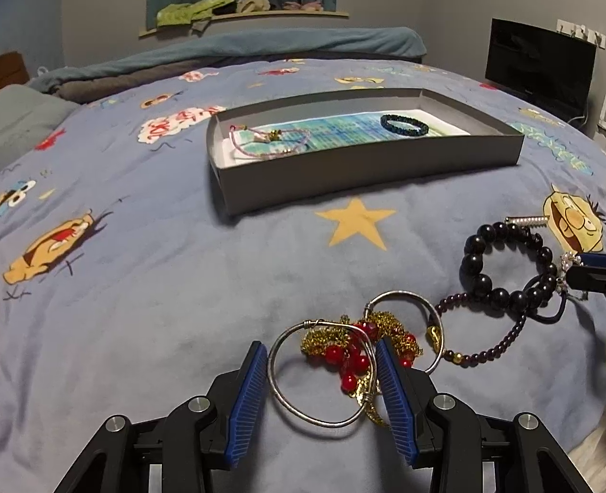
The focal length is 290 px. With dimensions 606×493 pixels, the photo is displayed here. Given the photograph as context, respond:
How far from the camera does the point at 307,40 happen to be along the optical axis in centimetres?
103.9

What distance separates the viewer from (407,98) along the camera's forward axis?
36.5 centimetres

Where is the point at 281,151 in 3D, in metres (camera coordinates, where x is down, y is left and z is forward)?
(-0.093, 0.022, 0.277)

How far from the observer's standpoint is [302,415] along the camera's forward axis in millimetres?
112

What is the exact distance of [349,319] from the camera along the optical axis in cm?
14.7

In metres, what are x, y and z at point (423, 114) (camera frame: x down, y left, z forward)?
(-0.191, -0.166, 0.362)

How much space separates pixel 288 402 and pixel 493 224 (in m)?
0.18

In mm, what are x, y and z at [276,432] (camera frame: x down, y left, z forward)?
(80, 13, 110)

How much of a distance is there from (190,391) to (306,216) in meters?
0.12

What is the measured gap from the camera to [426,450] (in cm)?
5.5

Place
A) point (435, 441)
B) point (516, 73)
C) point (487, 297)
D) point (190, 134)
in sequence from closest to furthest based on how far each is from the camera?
1. point (435, 441)
2. point (487, 297)
3. point (190, 134)
4. point (516, 73)

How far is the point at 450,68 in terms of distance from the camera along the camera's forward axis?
1.71 metres

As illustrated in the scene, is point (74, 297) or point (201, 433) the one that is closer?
point (201, 433)

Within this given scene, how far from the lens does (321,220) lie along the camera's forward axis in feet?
0.61

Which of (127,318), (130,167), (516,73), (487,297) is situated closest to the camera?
(127,318)

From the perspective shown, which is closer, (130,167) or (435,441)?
(435,441)

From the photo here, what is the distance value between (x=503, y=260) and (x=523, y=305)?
0.138 feet

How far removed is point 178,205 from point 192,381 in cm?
14.3

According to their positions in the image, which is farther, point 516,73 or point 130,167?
point 516,73

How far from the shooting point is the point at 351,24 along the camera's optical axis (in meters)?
1.92

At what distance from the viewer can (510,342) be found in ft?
0.44

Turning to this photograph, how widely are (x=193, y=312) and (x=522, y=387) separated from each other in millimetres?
184

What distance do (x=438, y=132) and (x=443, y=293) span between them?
23.3cm
